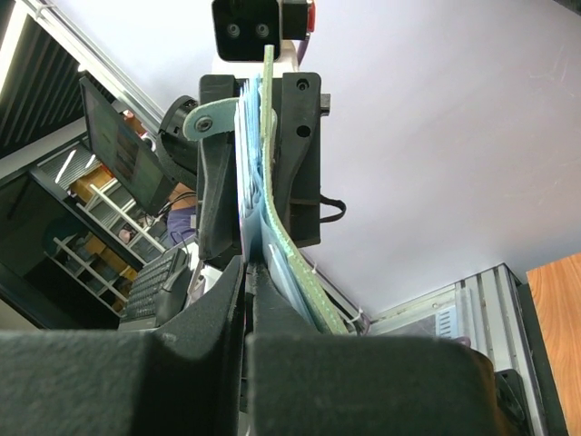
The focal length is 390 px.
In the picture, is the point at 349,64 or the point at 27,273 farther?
the point at 27,273

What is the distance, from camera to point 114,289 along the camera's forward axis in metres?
4.322

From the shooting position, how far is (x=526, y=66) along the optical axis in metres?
0.515

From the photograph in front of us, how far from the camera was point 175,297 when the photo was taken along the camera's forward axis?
58.2cm

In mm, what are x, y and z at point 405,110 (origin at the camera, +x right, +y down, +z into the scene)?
(169, -159, 588)

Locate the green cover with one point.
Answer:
[284,246]

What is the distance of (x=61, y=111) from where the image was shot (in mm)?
4142

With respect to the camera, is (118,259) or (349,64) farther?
(118,259)

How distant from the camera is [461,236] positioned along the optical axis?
678mm

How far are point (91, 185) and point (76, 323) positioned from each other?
1452 mm

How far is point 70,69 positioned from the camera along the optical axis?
148.83 inches

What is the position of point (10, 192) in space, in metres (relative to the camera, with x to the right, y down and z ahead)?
(-3.017, -0.278, 3.985)

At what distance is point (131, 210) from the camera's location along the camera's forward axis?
169.72 inches

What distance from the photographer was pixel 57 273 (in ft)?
13.318

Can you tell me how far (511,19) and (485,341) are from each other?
43.8 cm

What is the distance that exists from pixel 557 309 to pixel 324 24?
0.506m

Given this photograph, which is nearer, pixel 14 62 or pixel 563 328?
pixel 563 328

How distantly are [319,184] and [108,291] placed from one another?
463.8cm

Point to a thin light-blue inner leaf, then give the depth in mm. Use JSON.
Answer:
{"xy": [251, 219], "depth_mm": 142}
